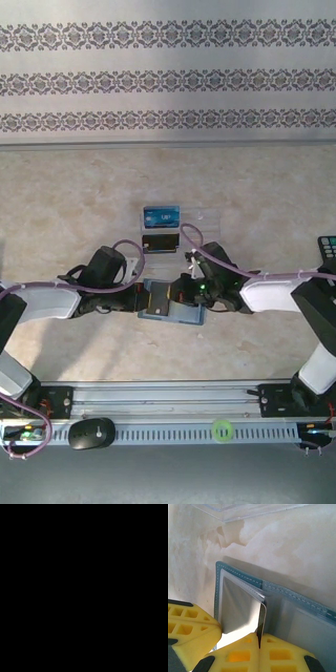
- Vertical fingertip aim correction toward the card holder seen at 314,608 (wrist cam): up
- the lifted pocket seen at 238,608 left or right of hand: left
